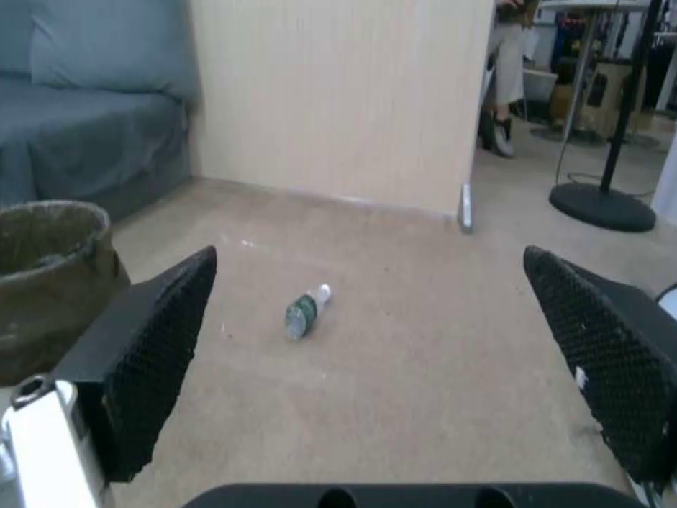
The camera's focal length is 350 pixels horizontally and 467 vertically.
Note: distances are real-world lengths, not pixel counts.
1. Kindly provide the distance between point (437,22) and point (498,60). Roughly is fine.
Approx. 1.3 metres
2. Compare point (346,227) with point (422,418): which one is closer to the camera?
Point (422,418)
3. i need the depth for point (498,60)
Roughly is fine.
Approx. 2.3 metres
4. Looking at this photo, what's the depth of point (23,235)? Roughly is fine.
Approx. 0.6 metres
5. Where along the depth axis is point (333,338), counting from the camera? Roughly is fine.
Approx. 0.8 metres
